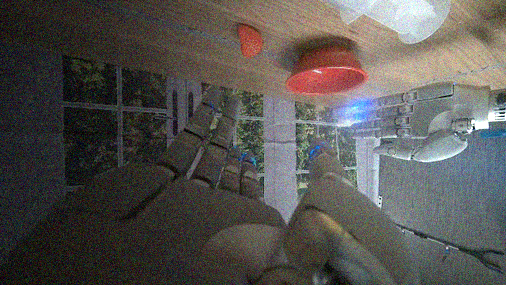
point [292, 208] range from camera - 71.9 centimeters
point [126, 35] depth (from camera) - 33.0 centimeters
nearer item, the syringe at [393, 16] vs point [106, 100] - the syringe at [393, 16]
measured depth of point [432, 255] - 140.5 centimeters
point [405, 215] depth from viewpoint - 158.5 centimeters
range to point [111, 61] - 44.7 centimeters
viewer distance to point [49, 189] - 43.0 centimeters
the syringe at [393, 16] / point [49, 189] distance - 73.3 centimeters
